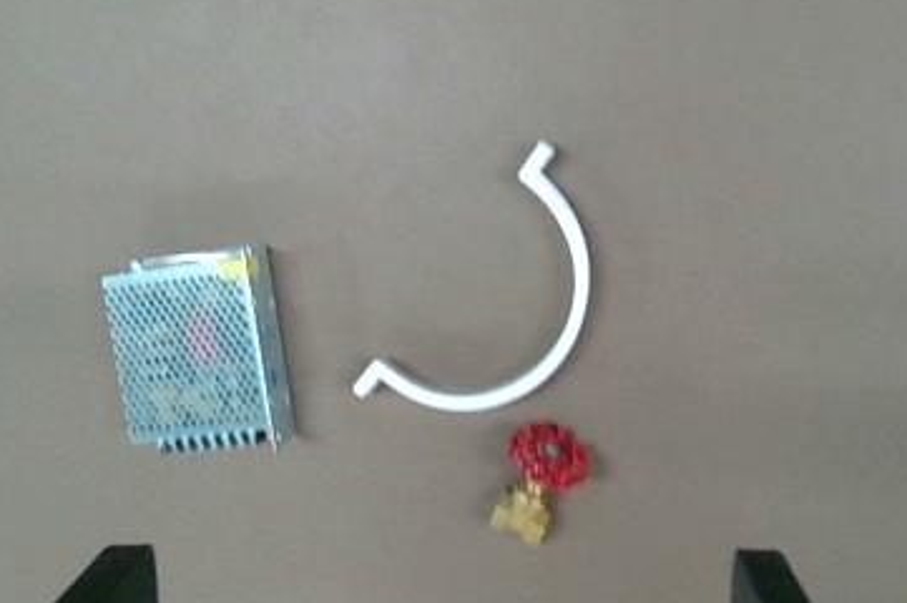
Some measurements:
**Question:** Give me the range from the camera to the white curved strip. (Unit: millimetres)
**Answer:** 595 mm.

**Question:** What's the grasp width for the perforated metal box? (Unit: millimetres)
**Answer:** 107 mm.

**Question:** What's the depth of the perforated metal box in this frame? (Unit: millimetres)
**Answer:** 617 mm.

